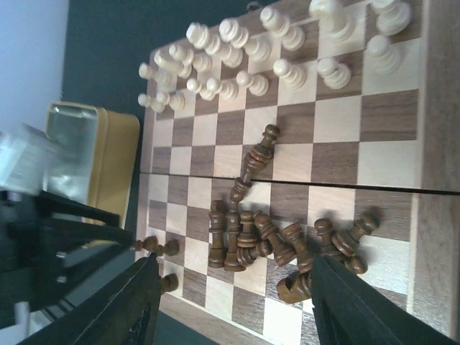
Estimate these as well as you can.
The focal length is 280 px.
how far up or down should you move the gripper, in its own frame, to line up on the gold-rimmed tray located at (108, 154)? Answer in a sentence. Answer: The gripper's vertical error to the gold-rimmed tray located at (108, 154), expressed in its own frame, is 60 mm down.
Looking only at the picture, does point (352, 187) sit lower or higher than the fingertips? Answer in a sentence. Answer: In the picture, point (352, 187) appears higher than the fingertips.
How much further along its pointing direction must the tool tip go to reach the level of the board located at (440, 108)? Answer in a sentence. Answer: The approach depth from the fingertips to the board located at (440, 108) is about 82 mm.
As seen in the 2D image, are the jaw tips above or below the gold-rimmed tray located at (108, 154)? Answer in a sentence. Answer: The jaw tips appear below the gold-rimmed tray located at (108, 154) in the 2D image.
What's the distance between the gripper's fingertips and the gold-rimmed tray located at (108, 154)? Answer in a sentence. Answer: The separation between the fingertips and the gold-rimmed tray located at (108, 154) measures 300 mm.
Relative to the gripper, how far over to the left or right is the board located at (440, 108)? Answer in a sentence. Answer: To line the gripper up with the board located at (440, 108), it needs to move 112 mm to the right.
